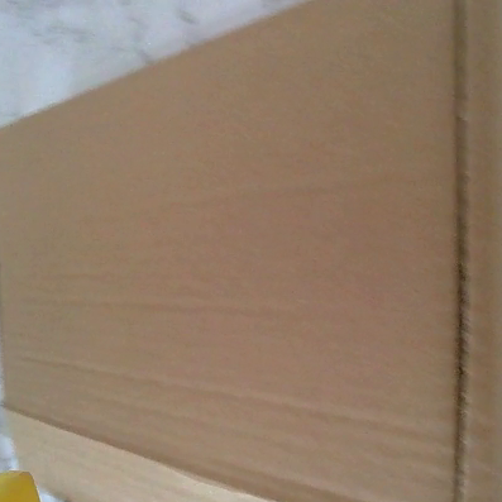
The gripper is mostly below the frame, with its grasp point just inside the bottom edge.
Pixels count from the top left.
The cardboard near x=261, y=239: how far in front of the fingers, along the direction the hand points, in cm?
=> 8.8
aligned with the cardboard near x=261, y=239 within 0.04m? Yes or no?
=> Yes
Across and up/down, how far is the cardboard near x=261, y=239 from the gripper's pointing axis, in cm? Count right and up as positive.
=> [-0.8, 2.4]
